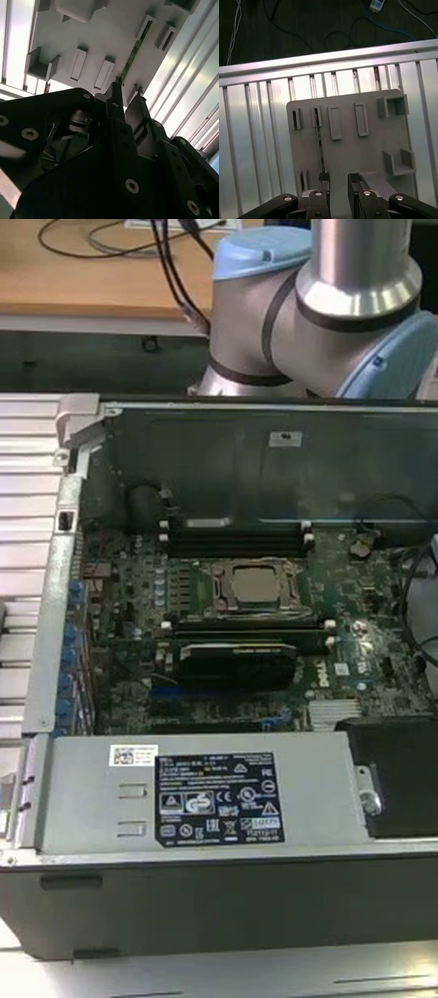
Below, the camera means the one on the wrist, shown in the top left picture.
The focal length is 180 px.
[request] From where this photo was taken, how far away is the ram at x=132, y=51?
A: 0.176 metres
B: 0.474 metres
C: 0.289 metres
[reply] C
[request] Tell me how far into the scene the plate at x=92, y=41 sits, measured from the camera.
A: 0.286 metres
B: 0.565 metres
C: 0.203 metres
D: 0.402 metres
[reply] A
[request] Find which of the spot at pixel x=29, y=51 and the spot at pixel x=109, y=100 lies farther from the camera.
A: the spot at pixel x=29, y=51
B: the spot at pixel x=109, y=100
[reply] A
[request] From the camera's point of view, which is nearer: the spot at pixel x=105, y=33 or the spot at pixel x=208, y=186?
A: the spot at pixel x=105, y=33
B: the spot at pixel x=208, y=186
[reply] B
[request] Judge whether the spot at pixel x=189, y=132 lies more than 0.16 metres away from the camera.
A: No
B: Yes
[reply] B
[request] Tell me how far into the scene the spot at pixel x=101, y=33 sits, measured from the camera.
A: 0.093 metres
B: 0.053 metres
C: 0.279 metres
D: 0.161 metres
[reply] C
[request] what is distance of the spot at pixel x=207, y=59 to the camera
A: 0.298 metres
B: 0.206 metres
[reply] A
